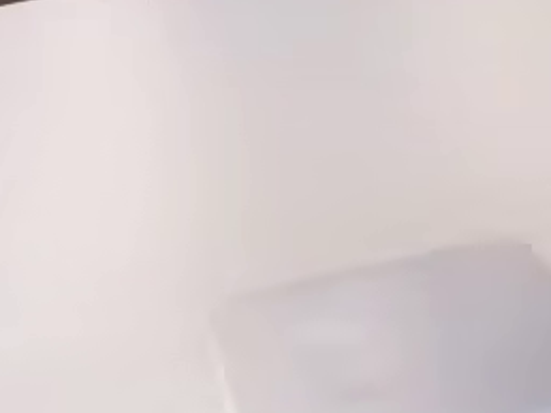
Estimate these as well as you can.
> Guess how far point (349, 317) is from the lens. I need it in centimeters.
14.6 cm
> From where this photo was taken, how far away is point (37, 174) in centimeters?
30.2 cm
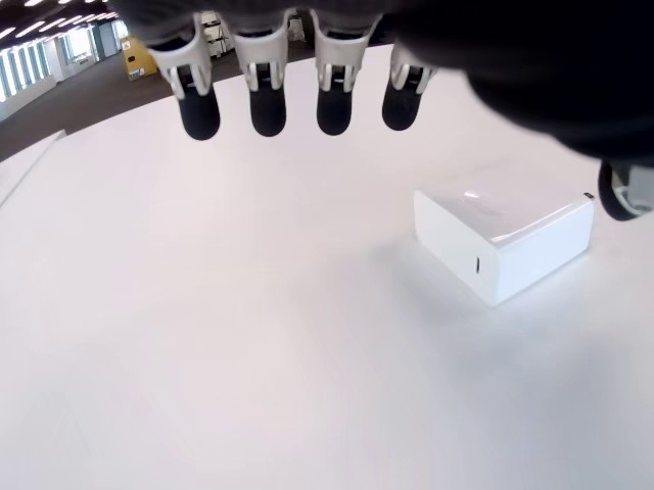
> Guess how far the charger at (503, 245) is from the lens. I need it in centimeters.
14.7 cm
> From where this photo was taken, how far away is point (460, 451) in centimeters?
11.2 cm
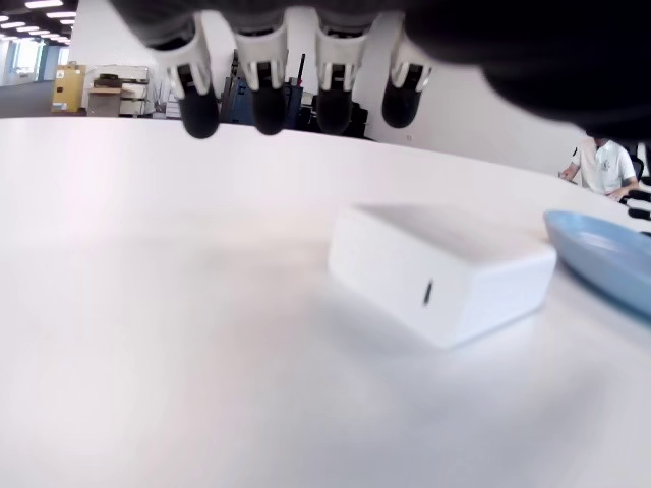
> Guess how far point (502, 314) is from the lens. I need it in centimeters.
13.3 cm
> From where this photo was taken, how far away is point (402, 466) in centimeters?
7.3 cm
